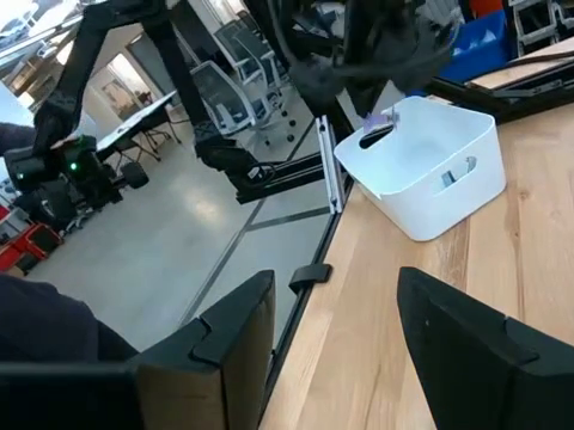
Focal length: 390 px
What's the length of the vector from the spot at 391,386 to the spot at 337,182? (Unit: inches) Round it. Just the number.
Answer:
13
Work out how far the spot at 291,312 is from the spot at 42,26. (Unit: inches) Round it. Just the number.
Answer:
206
Tell me the distance from the camera to the spot at 291,312. (Unit: inches) Round it. Just the number.
Answer:
18
